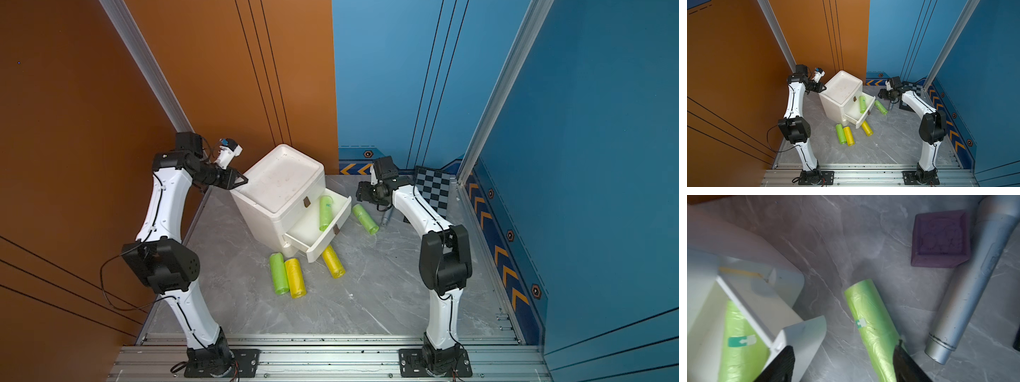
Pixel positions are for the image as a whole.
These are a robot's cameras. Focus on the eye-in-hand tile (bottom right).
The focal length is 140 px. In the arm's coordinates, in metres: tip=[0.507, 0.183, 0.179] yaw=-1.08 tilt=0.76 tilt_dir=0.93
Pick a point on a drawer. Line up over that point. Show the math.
Drawer: at (806, 349)
Going straight down, the gripper lands at: (874, 329)
Gap right in the picture ≈ -0.062 m
Gap up in the picture ≈ -0.014 m
Picture right, in the arm's axes = (cos(yaw), sin(yaw)) = (cos(-1.08), sin(-1.08)) = (0.471, -0.882)
Picture up, in the arm's axes = (-sin(yaw), cos(yaw)) = (0.882, 0.471)
Move = gap right · picture right + gap up · picture up = -0.062 · (0.471, -0.882) + (-0.014) · (0.882, 0.471) = (-0.042, 0.048) m
Target = tip + move = (0.507, 0.183) + (-0.042, 0.048) = (0.465, 0.231) m
Distance to move = √((-0.042)² + 0.048²) = 0.064 m
Lined up already (within 0.02 m)? 0.064 ≥ 0.02, so no
